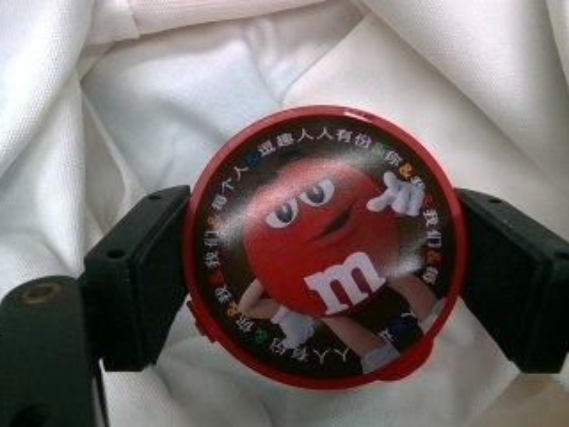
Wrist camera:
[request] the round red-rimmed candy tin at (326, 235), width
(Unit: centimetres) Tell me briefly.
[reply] The real width of the round red-rimmed candy tin at (326, 235) is roughly 5.5 cm.
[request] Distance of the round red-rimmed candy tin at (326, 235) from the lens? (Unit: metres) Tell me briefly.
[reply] The round red-rimmed candy tin at (326, 235) lies at roughly 0.074 m from the camera.
